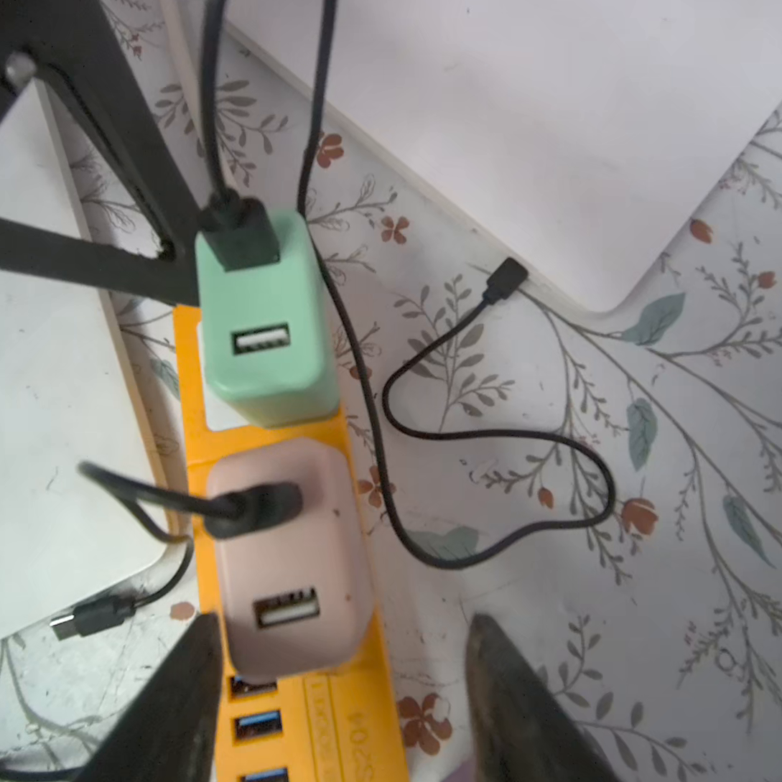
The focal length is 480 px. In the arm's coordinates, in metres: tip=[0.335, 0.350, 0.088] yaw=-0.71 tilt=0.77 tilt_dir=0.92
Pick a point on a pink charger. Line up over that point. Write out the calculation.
Pink charger: at (286, 567)
Where the gripper would land: (346, 646)
Gap right in the image ≈ -0.011 m
Gap up in the image ≈ 0.014 m
Image right, in the arm's axes = (cos(yaw), sin(yaw)) = (cos(-0.71), sin(-0.71)) = (0.758, -0.652)
Image up, in the arm's axes = (-sin(yaw), cos(yaw)) = (0.652, 0.758)
Move = gap right × image right + gap up × image up = -0.011 × (0.758, -0.652) + 0.014 × (0.652, 0.758) = (0.001, 0.018) m
Target = tip + move = (0.335, 0.350) + (0.001, 0.018) = (0.336, 0.368) m
Length of the move = √(0.001² + 0.018²) = 0.018 m
Lined up before moving (within 0.02 m)? 0.018 < 0.02, so yes
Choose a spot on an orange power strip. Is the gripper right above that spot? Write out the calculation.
Orange power strip: at (317, 739)
Where the gripper would land: (346, 646)
Gap right in the image ≈ -0.009 m
Gap up in the image ≈ -0.028 m
Image right, in the arm's axes = (cos(yaw), sin(yaw)) = (cos(-0.71), sin(-0.71)) = (0.758, -0.652)
Image up, in the arm's axes = (-sin(yaw), cos(yaw)) = (0.652, 0.758)
Move = gap right × image right + gap up × image up = -0.009 × (0.758, -0.652) + (-0.028) × (0.652, 0.758) = (-0.025, -0.015) m
Target = tip + move = (0.335, 0.350) + (-0.025, -0.015) = (0.310, 0.335) m
Length of the move = √((-0.025)² + (-0.015)²) = 0.029 m
Lined up (within 0.02 m)? 0.029 ≥ 0.02, so no
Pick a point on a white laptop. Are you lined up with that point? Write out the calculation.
White laptop: at (554, 98)
Where the gripper would land: (346, 646)
Gap right in the image ≈ 0.077 m
Gap up in the image ≈ 0.170 m
Image right, in the arm's axes = (cos(yaw), sin(yaw)) = (cos(-0.71), sin(-0.71)) = (0.758, -0.652)
Image up, in the arm's axes = (-sin(yaw), cos(yaw)) = (0.652, 0.758)
Move = gap right × image right + gap up × image up = 0.077 × (0.758, -0.652) + 0.170 × (0.652, 0.758) = (0.169, 0.079) m
Target = tip + move = (0.335, 0.350) + (0.169, 0.079) = (0.504, 0.429) m
Length of the move = √(0.169² + 0.079²) = 0.187 m
Lined up (within 0.02 m)? 0.187 ≥ 0.02, so no
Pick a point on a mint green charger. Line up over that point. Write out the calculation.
Mint green charger: at (265, 322)
Where the gripper would land: (346, 646)
Gap right in the image ≈ -0.017 m
Gap up in the image ≈ 0.059 m
Image right, in the arm's axes = (cos(yaw), sin(yaw)) = (cos(-0.71), sin(-0.71)) = (0.758, -0.652)
Image up, in the arm's axes = (-sin(yaw), cos(yaw)) = (0.652, 0.758)
Move = gap right × image right + gap up × image up = -0.017 × (0.758, -0.652) + 0.059 × (0.652, 0.758) = (0.026, 0.056) m
Target = tip + move = (0.335, 0.350) + (0.026, 0.056) = (0.361, 0.406) m
Length of the move = √(0.026² + 0.056²) = 0.062 m
Lined up before moving (within 0.02 m)? 0.062 ≥ 0.02, so no
